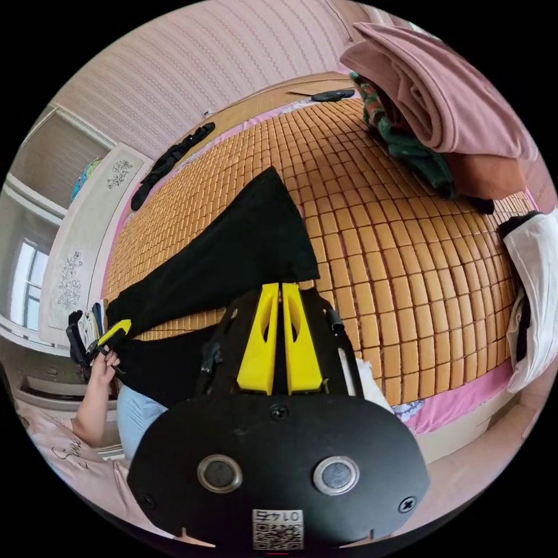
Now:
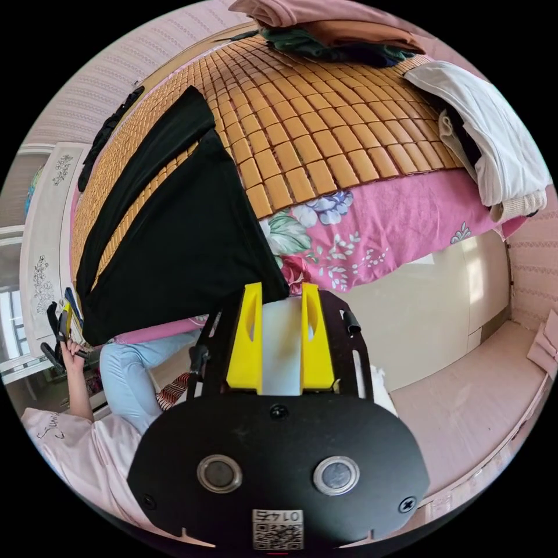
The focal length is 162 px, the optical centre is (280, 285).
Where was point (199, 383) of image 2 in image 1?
on the gripper
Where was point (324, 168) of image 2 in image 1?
[416, 382]
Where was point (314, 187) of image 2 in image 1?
[403, 397]
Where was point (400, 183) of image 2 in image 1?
[460, 390]
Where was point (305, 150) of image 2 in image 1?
[408, 359]
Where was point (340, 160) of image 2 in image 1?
[430, 374]
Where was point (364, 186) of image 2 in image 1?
[435, 396]
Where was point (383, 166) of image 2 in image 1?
[456, 378]
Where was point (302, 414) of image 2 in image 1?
on the gripper
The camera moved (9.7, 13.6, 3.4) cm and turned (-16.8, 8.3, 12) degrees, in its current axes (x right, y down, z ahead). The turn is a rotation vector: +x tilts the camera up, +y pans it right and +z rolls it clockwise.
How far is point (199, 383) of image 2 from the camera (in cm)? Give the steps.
Same point in image 1: it moves with the camera, so can't triangulate
Depth ≈ 5.8 cm
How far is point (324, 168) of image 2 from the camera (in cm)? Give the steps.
Same point in image 1: (416, 382)
Lens distortion: too large to triangulate
Depth ≈ 12.2 cm
